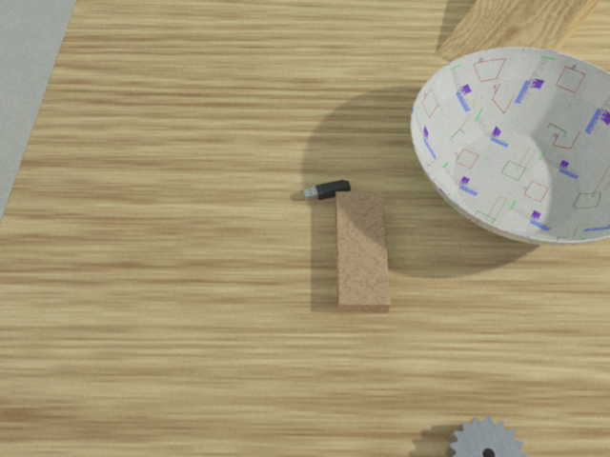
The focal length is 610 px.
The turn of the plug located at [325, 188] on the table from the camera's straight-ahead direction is 75 degrees.
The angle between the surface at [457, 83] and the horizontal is 57 degrees.
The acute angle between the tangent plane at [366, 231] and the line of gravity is 90 degrees.
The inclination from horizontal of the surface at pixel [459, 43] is 18 degrees.
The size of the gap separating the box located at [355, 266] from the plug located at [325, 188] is 4 mm.
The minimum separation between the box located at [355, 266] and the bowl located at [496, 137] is 44 mm.
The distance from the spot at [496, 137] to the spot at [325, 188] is 182 mm.
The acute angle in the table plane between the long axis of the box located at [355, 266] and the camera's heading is 1 degree.
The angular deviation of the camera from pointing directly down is 33 degrees.
